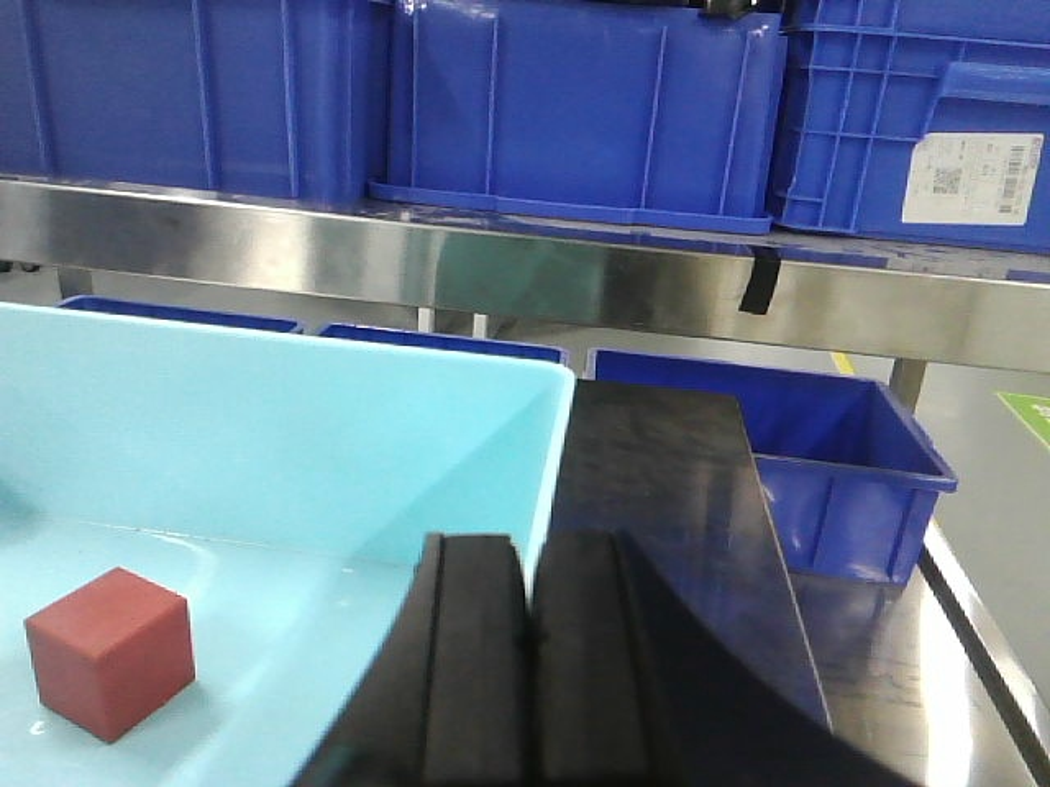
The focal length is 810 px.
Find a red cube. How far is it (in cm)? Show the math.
Position in the image: (110, 651)
Edge pixels: (77, 589), (151, 713)
Span in pixels = √((151 - 77)² + (713 - 589)²) = 144 px
Actual span ≈ 4.7 cm
Depth = focal length × actual span / span in pixels = 810 × 4.7 / 144 = 26.4 cm
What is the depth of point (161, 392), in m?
0.338
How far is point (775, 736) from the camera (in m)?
0.073
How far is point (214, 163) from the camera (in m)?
0.616
